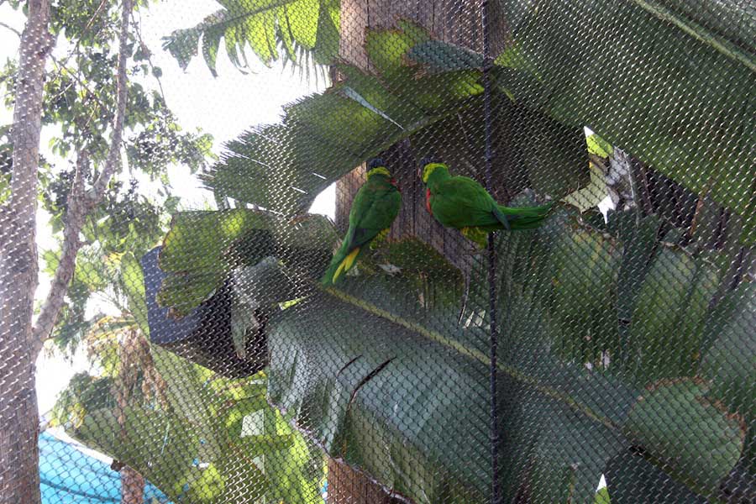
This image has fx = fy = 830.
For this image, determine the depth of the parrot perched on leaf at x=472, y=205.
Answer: Approximately 1533 millimeters.
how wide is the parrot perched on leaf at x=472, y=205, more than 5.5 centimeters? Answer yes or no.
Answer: yes
